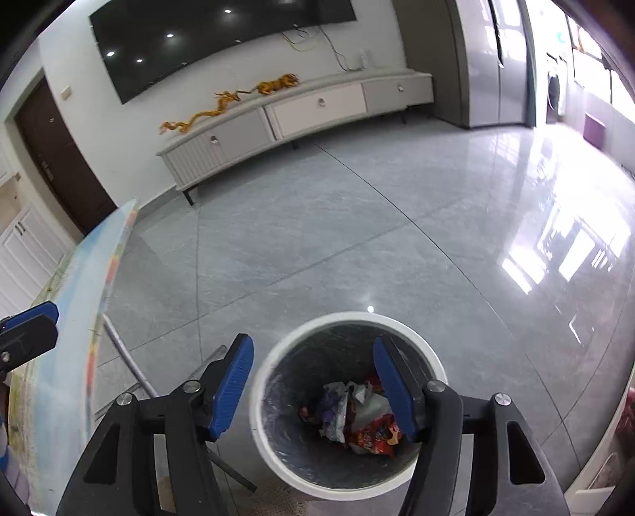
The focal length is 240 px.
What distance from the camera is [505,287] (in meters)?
0.556

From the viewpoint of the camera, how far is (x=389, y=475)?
0.679 feet

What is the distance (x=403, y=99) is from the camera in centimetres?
122.9

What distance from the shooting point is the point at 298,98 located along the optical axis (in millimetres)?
1084

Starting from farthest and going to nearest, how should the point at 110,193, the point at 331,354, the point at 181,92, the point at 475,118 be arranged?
the point at 110,193
the point at 475,118
the point at 181,92
the point at 331,354

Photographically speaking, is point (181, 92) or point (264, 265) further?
point (181, 92)

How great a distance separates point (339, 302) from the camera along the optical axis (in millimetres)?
671

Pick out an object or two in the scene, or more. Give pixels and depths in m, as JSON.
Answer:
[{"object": "white-rimmed bin", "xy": [278, 357], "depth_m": 0.330}]

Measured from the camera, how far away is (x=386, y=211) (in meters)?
0.856

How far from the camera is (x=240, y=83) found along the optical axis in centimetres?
110.1

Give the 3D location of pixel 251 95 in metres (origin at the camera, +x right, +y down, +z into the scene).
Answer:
(-0.376, -1.101, 1.147)

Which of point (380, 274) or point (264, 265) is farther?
point (264, 265)

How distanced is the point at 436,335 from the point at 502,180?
0.889m

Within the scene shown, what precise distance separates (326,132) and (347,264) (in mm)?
1213

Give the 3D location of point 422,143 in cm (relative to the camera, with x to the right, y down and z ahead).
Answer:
(62.5, -76.1, 115.1)

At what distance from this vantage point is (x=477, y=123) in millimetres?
1140

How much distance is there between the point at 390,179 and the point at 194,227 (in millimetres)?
977

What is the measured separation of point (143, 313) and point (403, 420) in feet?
3.525
